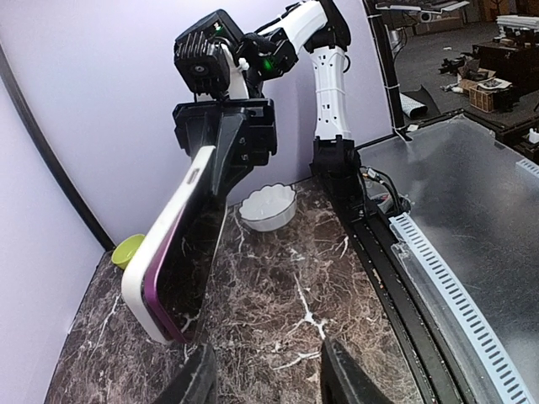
> What distance is the white bowl from the camera at? Use cm.
63.8 centimeters
> Planning a pinch grasp: is the white bowl narrower than the 9 centimeters finger gap? True or false?
False
